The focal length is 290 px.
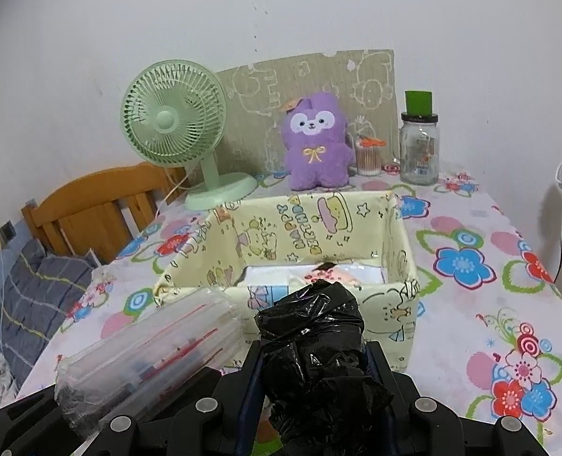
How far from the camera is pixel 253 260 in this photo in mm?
353

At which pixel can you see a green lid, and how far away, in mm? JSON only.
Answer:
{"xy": [418, 103], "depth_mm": 456}

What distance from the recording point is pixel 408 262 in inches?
7.01

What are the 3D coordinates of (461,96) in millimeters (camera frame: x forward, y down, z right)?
(529, -325, 396)

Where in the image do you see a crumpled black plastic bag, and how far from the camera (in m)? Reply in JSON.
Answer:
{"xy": [322, 368], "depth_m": 0.082}

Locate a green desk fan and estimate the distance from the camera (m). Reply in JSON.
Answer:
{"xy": [175, 122], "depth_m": 0.478}

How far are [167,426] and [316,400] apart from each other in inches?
1.82

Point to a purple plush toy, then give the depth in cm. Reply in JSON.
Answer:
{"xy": [315, 141], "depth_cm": 55.5}

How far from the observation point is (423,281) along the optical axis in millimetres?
292

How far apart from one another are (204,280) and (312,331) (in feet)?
0.651

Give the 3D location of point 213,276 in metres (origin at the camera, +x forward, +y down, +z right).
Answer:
(0.287, 0.048, -0.069)

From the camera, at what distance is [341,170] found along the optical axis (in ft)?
1.833

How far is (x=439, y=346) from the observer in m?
0.214

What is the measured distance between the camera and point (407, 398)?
2.69 inches

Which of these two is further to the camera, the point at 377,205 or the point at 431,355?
the point at 377,205

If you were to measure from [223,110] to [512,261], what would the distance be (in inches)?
20.26

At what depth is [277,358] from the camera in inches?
3.56

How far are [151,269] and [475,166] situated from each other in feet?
2.411

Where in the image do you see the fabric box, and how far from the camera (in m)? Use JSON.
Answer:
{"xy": [393, 307], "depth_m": 0.165}

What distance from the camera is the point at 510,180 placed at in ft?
1.900

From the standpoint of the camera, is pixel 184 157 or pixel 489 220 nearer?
pixel 489 220

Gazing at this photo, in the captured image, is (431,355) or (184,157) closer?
(431,355)
